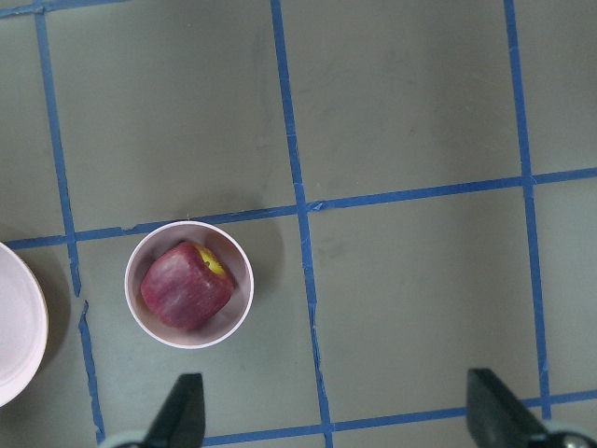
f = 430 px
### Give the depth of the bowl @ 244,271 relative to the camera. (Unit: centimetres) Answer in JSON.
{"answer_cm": 43.4}

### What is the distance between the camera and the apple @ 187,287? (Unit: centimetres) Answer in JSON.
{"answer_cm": 39.0}

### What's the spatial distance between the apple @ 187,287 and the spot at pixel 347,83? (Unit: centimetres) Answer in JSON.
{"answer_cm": 25.5}

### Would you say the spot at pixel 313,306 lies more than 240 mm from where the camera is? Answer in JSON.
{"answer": true}

